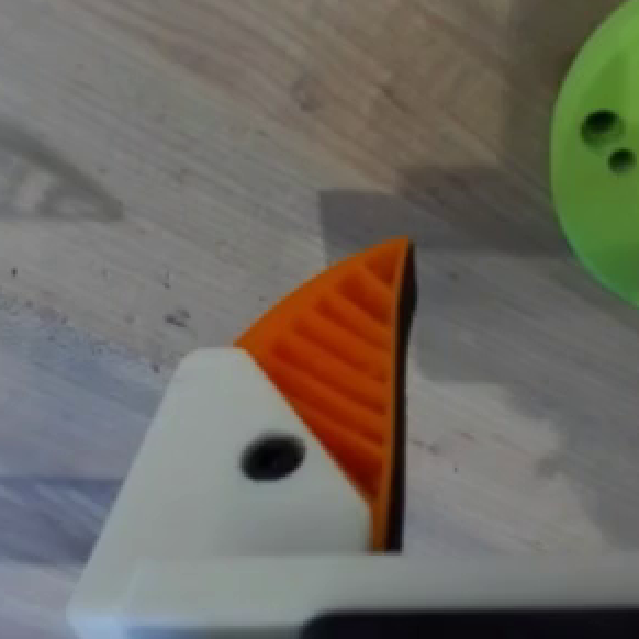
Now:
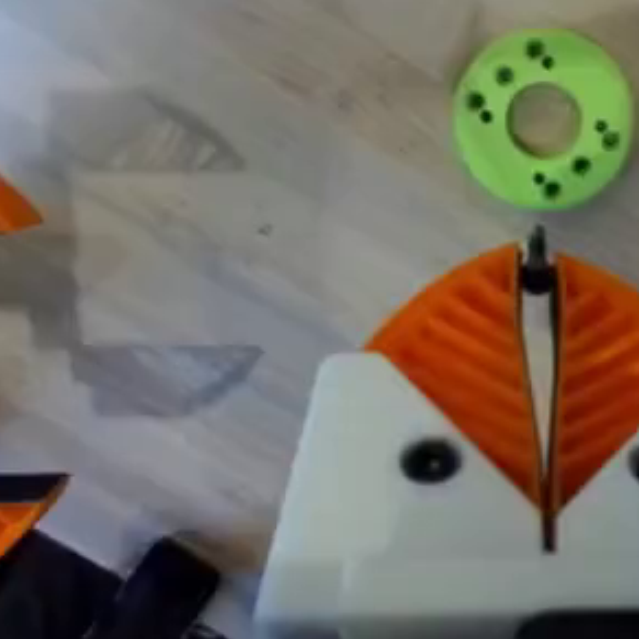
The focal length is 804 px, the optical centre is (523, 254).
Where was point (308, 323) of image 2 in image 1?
hidden
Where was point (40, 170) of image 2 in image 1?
out of view
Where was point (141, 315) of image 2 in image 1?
out of view
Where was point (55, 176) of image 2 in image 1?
out of view
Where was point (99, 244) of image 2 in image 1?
out of view
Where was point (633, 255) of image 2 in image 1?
out of view
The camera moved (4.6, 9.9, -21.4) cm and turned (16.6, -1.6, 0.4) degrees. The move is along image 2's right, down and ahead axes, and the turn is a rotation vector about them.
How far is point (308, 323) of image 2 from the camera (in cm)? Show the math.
Same point in image 1: hidden, so can't triangulate
Depth: about 44.7 cm
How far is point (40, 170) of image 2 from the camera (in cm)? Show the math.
Same point in image 1: out of view, so can't triangulate
Depth: about 43.4 cm
